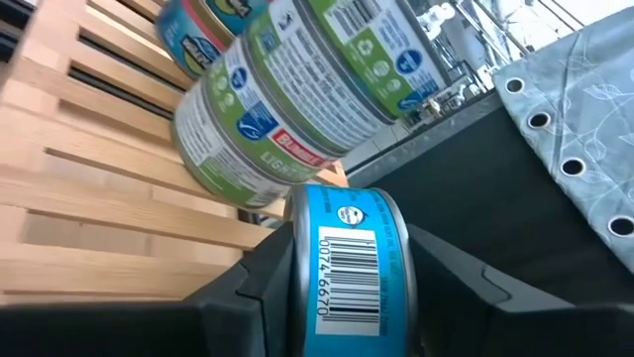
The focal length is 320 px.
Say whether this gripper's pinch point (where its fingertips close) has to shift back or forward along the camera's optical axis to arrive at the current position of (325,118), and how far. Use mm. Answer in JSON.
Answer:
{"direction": "forward", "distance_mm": 34}

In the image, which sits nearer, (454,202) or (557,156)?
(557,156)

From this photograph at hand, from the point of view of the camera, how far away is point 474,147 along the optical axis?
1.042 m

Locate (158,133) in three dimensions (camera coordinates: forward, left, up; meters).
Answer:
(0.165, 0.083, 0.024)

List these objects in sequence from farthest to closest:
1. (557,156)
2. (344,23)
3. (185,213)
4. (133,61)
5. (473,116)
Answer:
(473,116), (557,156), (133,61), (185,213), (344,23)

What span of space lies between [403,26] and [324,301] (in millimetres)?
100

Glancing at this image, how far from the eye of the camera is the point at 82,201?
0.389 feet

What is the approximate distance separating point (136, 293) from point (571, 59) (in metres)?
1.208

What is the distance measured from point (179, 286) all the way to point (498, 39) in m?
4.676

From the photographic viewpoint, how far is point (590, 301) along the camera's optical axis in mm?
796

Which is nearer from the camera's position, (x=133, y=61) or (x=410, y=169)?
(x=133, y=61)

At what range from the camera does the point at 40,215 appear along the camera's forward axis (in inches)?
4.24

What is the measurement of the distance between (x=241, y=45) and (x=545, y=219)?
3.298ft

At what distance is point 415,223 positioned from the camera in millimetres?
1117

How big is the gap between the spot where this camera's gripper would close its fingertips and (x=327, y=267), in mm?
28

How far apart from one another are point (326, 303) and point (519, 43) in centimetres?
454.5

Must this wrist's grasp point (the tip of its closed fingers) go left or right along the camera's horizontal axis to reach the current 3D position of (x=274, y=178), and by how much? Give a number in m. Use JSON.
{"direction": "left", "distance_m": 0.034}

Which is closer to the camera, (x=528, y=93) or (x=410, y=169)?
(x=528, y=93)

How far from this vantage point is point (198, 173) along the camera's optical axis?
16.8 centimetres

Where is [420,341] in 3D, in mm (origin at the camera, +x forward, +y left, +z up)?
(83, -26, -42)

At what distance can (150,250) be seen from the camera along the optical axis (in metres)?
0.137

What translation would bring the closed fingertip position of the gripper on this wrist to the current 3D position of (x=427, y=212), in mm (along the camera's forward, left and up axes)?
(988, -360, -92)

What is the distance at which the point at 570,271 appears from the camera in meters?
0.831

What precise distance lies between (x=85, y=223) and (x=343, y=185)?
227 mm

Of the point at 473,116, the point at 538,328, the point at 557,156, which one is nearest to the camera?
the point at 538,328

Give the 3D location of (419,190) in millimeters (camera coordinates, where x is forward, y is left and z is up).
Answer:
(1126, -353, -37)

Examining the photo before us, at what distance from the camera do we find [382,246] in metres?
0.088
